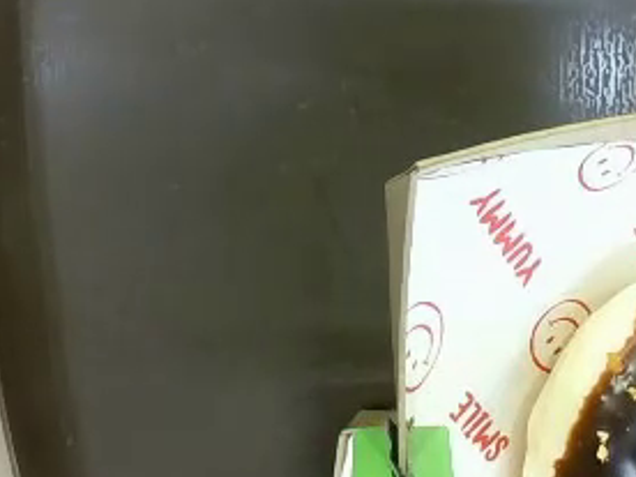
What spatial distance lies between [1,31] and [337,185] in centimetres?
15.0

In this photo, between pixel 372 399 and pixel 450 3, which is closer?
pixel 450 3

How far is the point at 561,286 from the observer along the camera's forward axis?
141 mm

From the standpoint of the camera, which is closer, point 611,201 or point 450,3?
point 611,201

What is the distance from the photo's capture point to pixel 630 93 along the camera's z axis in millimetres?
311

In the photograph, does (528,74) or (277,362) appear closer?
(528,74)

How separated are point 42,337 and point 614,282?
277 millimetres

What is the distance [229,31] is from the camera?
1.034 feet

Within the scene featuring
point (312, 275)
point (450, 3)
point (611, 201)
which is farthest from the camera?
point (312, 275)

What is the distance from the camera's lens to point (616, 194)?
13.9 centimetres

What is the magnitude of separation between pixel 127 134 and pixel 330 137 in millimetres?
82

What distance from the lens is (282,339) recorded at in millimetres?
350

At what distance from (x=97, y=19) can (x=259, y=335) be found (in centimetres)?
14.6

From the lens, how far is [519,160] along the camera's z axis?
0.434ft

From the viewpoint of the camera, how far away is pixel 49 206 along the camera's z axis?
34.0 cm

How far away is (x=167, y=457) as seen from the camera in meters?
0.372

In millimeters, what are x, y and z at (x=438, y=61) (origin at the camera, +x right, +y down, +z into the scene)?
(46, -68, 314)

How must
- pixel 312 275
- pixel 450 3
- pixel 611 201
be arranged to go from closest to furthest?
pixel 611 201 → pixel 450 3 → pixel 312 275

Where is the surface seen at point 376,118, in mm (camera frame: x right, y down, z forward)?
(22, -47, 321)

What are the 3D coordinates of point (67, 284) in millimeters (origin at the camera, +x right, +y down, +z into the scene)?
(-108, 20, 350)

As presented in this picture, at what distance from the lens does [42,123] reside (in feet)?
1.085

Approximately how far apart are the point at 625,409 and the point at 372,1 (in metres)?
0.211
